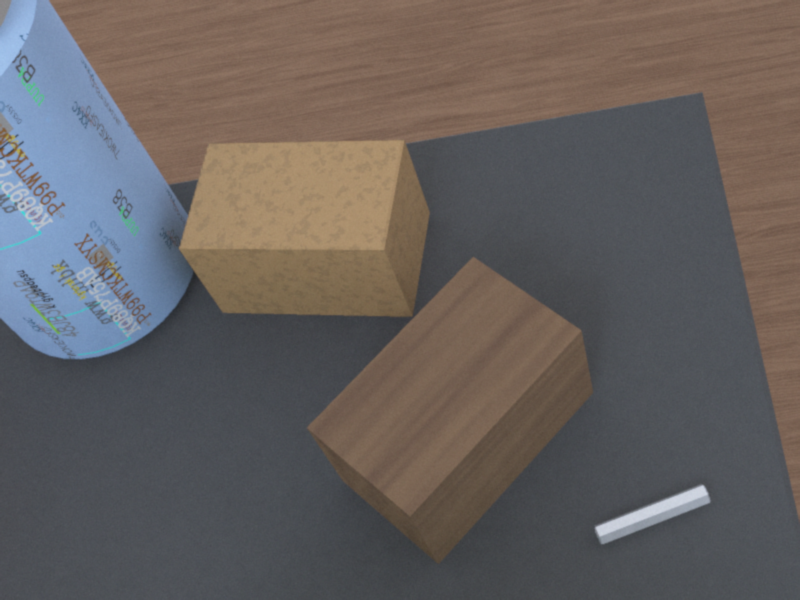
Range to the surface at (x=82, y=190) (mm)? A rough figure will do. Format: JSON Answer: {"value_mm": 359}
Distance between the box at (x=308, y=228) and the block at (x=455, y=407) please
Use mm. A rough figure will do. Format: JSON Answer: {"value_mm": 80}
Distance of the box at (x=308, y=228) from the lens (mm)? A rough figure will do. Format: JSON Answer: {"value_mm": 377}
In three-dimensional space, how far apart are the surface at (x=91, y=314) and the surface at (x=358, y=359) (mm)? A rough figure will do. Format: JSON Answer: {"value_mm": 89}
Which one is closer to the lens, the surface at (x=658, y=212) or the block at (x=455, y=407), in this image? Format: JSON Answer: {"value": "block at (x=455, y=407)"}
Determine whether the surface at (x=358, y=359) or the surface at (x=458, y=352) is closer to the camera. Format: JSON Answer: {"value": "surface at (x=458, y=352)"}
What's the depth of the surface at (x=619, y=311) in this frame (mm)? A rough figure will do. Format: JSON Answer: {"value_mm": 387}
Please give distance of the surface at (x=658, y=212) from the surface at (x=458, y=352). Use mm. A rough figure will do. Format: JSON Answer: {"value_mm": 100}
